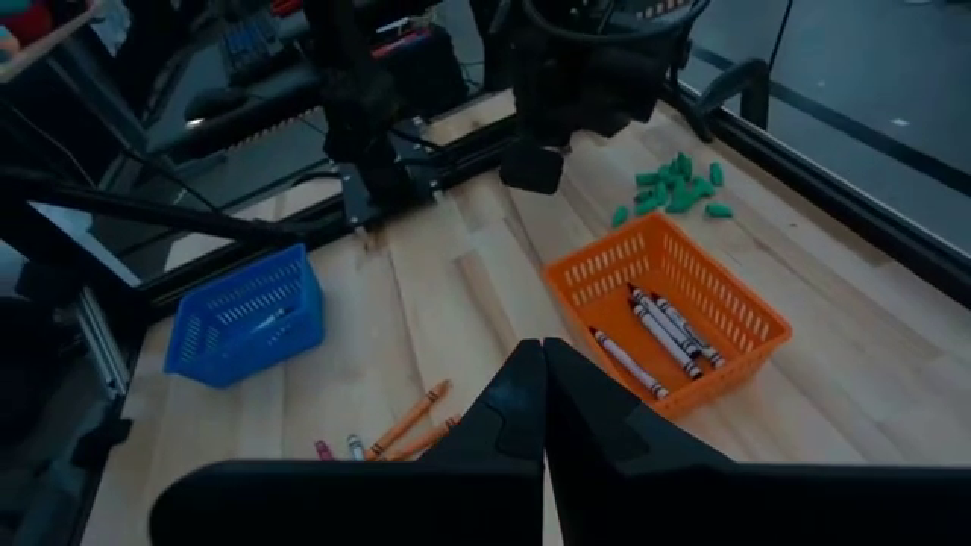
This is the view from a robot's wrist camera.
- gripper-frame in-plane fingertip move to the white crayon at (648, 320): 11.8cm to the right; 12.0cm down.
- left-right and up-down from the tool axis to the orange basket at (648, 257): 12.8cm to the right; 8.1cm down.
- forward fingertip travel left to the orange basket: 31.5cm.
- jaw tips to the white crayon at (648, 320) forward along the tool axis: 26.7cm.
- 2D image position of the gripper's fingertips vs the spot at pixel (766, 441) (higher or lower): Higher.
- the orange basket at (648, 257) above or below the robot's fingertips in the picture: Above.
